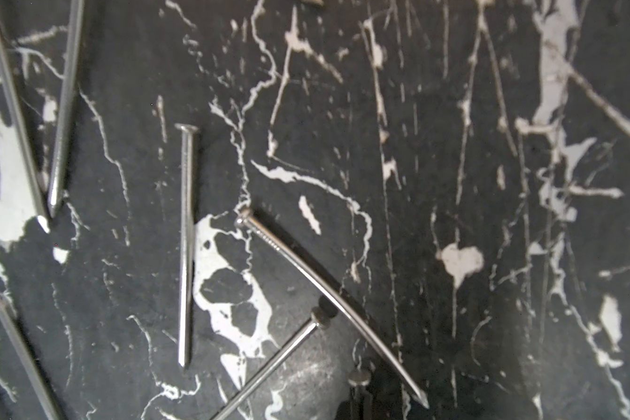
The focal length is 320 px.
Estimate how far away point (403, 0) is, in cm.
7.1
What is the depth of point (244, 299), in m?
0.088
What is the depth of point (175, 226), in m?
0.088
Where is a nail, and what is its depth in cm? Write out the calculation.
Pixel: (249, 220)
Edges: (240, 212), (425, 393)
Apparent size = √((425 - 240)² + (393 - 212)²) = 259 px
True size ≈ 6.7 cm
Distance = focal length · true size / apparent size = 320 · 6.7 / 259 = 8.3 cm
